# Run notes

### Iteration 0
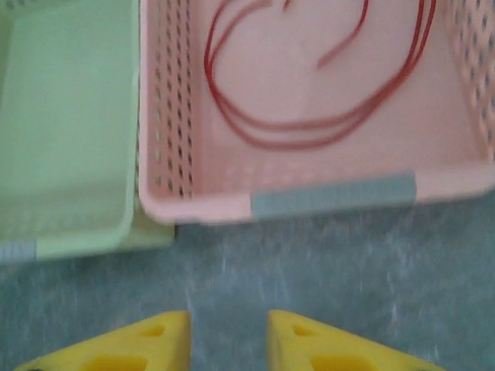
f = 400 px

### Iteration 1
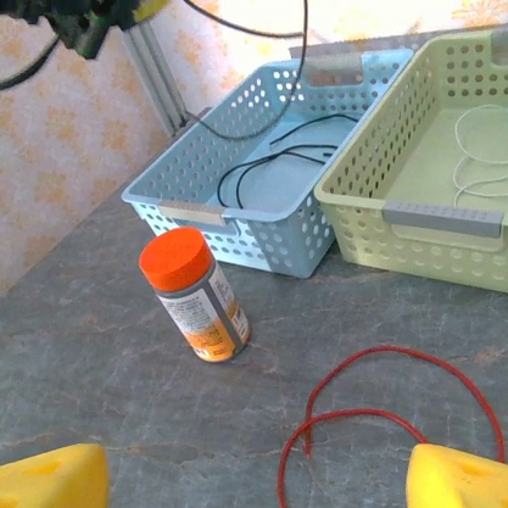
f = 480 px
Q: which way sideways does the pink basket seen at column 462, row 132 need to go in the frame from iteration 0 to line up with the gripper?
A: left
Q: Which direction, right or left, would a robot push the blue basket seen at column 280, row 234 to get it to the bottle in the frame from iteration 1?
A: left
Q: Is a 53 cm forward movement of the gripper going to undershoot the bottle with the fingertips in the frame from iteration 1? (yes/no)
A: No.
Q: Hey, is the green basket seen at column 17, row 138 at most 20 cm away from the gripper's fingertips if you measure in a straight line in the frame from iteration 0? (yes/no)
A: No.
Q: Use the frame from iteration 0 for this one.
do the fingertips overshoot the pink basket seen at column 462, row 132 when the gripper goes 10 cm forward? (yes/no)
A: No.
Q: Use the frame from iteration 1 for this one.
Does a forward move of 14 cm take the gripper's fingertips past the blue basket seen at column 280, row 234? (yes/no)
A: No.
